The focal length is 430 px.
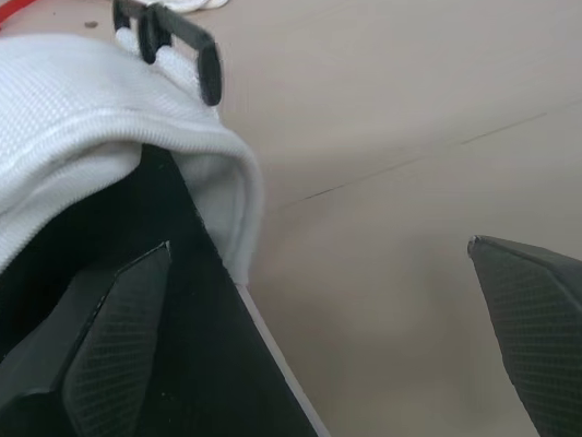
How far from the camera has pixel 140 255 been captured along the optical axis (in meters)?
0.084

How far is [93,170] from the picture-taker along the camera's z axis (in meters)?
0.081

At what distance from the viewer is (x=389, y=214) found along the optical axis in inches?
6.31

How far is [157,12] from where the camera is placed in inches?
4.69

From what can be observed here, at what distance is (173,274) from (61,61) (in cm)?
5.3

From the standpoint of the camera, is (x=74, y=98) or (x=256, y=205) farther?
(x=256, y=205)

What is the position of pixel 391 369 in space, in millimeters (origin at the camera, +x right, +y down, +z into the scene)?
(28, 42, 118)

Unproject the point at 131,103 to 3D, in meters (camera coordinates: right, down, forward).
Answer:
(-0.032, -0.023, 0.086)

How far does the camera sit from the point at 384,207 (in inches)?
6.42

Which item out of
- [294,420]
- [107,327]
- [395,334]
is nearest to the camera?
[107,327]

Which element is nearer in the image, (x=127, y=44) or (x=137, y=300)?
(x=137, y=300)

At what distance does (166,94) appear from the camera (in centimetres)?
10.0

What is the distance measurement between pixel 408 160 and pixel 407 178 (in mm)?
12

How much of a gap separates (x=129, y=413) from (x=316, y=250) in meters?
0.090

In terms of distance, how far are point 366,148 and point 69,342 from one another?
15.1 centimetres

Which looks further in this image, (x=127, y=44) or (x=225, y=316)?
(x=127, y=44)

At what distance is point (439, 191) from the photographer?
168mm

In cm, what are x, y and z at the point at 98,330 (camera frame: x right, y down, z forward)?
(-2.9, 1.7, 6.4)

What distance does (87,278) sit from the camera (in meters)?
0.074

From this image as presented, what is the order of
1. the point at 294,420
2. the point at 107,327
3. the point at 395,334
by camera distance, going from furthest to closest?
the point at 395,334, the point at 294,420, the point at 107,327

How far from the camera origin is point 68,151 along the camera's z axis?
0.253ft

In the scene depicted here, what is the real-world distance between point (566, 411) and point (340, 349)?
0.214ft

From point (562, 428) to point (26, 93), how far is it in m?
0.113
